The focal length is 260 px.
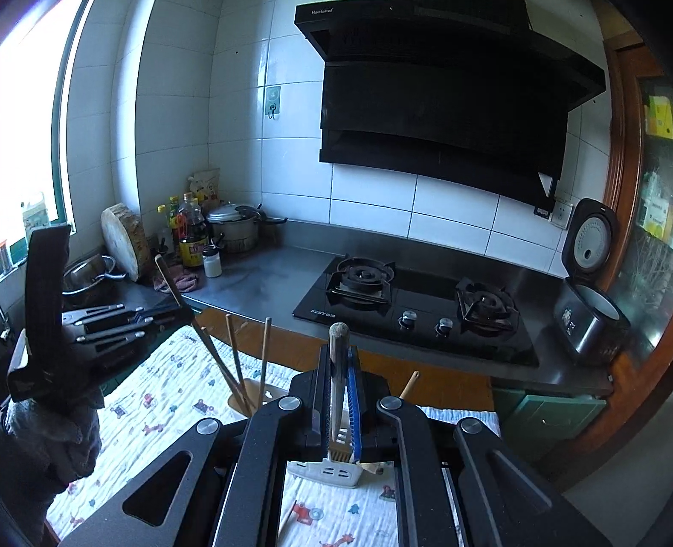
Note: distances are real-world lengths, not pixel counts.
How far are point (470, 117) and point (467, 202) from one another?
1.095 ft

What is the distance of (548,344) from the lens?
2.094 ft

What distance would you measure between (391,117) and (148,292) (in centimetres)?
103.5

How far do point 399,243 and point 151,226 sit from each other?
1.03 m

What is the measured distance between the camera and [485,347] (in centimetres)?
64.5

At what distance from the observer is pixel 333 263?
3.369 feet

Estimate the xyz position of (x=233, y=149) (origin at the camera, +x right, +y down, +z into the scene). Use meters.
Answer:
(-0.477, -0.588, 1.071)

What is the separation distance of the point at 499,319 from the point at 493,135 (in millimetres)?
612

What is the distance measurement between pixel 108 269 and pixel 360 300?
36.85 inches

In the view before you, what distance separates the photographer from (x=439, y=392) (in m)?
0.49

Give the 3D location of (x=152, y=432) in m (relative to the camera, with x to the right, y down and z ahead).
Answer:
(-0.345, 0.292, 0.332)

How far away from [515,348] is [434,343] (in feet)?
0.92

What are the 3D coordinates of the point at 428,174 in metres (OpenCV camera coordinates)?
(0.322, -0.351, 0.840)

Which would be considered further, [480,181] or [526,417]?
[480,181]

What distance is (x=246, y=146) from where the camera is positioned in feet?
3.44

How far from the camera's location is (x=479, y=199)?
2.837 feet

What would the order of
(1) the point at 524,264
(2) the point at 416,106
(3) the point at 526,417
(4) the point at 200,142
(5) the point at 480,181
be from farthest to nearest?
(4) the point at 200,142 → (1) the point at 524,264 → (5) the point at 480,181 → (2) the point at 416,106 → (3) the point at 526,417

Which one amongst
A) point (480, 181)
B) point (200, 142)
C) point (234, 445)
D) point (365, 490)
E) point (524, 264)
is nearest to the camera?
point (234, 445)

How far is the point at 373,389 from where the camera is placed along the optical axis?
8.5cm

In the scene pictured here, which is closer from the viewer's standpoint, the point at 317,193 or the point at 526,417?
the point at 526,417

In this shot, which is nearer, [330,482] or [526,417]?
[330,482]

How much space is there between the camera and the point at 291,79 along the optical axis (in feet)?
2.83

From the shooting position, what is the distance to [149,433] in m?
0.33
